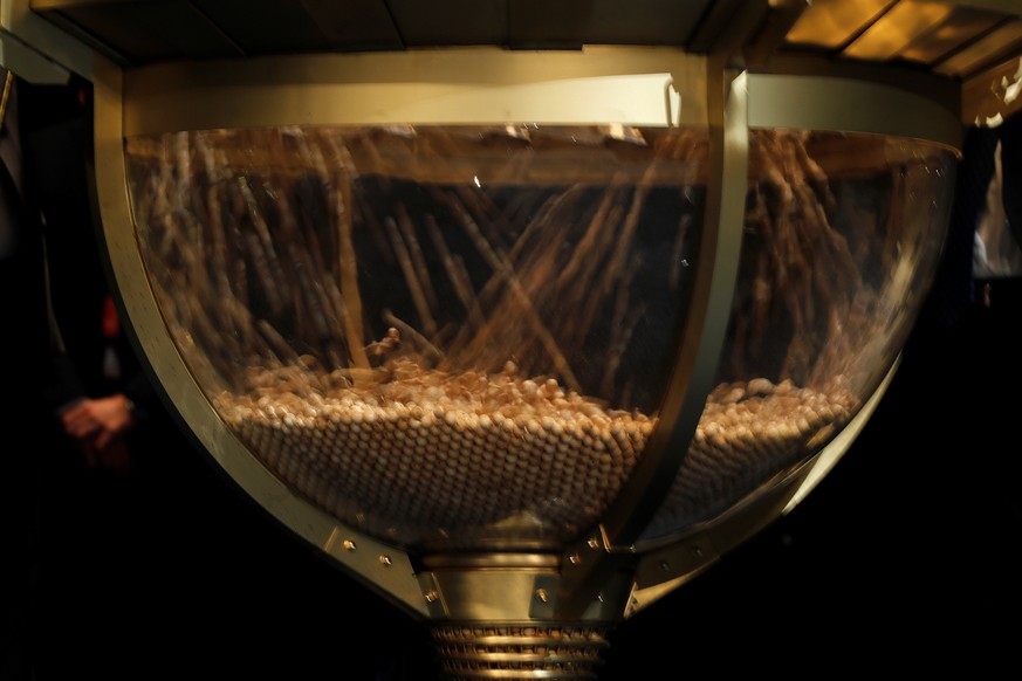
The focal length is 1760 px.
Query: Say the depth of the metal edge strip at 419,90. Roughly is fine.
Result: 2.4 metres
Query: Work out how far pixel 783,248 is from the camera's viewpoint. Roughly is fine.
Result: 2.5 metres
Query: Is pixel 503,310 nearer than 2 metres to the camera or not? (Y/N)
Result: N
Query: Guess how far pixel 947,105 is from the lens. Roughly is fine.
Result: 2.6 metres
Query: I want to know how far pixel 604,206 is from the camera. Roughly is fine.
Result: 2.4 metres
